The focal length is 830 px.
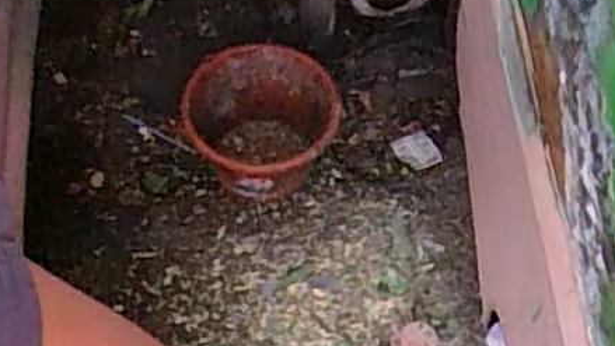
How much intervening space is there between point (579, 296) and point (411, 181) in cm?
95.6

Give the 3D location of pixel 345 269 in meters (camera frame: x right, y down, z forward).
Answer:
(0.065, 0.167, 1.452)

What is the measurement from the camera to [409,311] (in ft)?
4.660

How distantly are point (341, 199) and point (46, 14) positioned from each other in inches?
26.04

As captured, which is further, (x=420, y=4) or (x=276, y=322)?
(x=420, y=4)

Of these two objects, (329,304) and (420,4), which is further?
(420,4)

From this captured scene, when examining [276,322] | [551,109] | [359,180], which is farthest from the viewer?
[359,180]

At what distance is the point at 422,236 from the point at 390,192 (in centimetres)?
10.4

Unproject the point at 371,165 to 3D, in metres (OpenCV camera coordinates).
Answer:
(0.121, -0.013, 1.567)

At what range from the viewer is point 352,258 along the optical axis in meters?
1.461

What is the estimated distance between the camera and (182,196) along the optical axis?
1.533m

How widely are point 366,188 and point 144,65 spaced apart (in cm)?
49.9

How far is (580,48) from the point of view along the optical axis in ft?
1.843

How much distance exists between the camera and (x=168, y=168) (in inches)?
61.19

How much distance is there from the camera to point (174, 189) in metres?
1.538

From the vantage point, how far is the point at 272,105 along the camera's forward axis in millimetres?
1539

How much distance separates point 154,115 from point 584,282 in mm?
1135

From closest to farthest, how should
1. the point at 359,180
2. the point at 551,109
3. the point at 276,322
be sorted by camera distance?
the point at 551,109 < the point at 276,322 < the point at 359,180

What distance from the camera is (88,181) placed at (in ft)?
5.047

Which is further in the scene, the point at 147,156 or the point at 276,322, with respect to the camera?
the point at 147,156

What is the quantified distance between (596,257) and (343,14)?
1.176m

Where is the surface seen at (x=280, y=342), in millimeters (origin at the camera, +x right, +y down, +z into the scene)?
(-44, 281, 1389)

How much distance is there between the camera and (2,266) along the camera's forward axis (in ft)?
0.996
